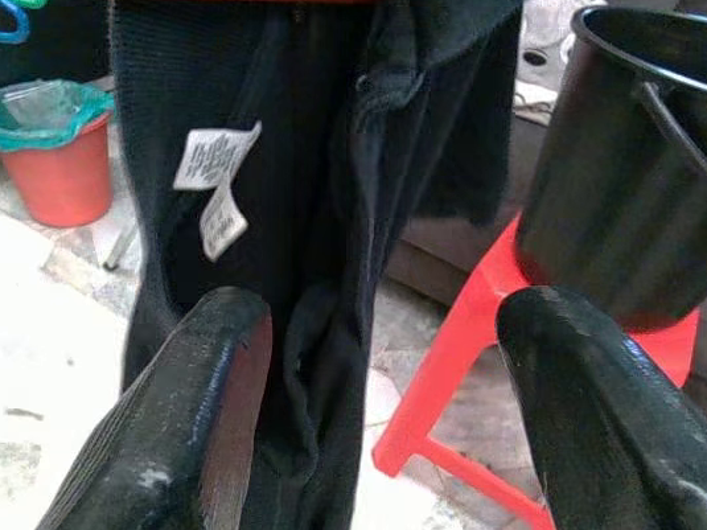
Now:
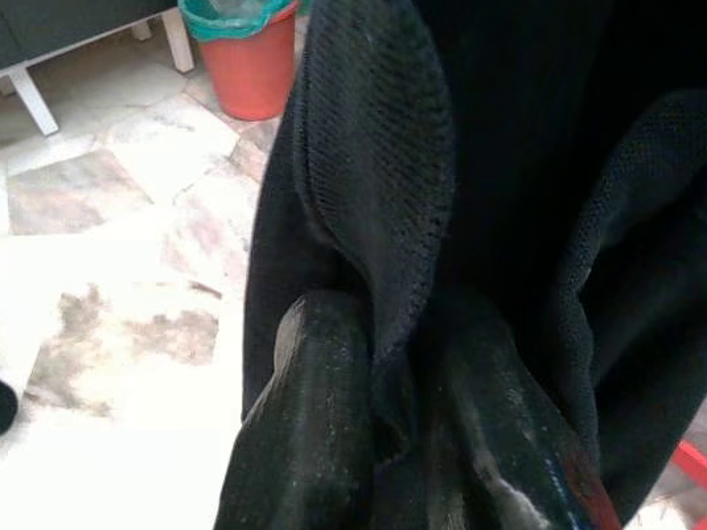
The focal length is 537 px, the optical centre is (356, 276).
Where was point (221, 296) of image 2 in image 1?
[42, 418]
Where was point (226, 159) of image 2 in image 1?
[40, 269]
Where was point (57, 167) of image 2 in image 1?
out of view
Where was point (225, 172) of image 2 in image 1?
[39, 283]
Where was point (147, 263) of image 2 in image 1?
out of view
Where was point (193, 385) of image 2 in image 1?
[14, 525]
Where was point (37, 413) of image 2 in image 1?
out of view
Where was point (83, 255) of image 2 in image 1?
out of view
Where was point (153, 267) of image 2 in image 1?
out of view
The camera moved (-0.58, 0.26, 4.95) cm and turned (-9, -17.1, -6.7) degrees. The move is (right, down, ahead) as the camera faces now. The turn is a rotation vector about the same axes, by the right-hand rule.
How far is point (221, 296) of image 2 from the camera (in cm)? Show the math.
Match in image 1: (42, 418)
Lens distortion: small
Corrected for the turn = (42, 418) rotated by (9, 17.1, 6.7) degrees = (227, 296)
Disparity in x = 227 - 221 = 6 px, too small to triangulate
Depth by eye ≈ 96.0 cm
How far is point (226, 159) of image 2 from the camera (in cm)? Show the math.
Match in image 1: (40, 269)
Lens distortion: small
Corrected for the turn = (40, 269) rotated by (9, 17.1, 6.7) degrees = (232, 164)
Disparity in x = 232 - 226 = 6 px, too small to triangulate
Depth by eye ≈ 119.1 cm
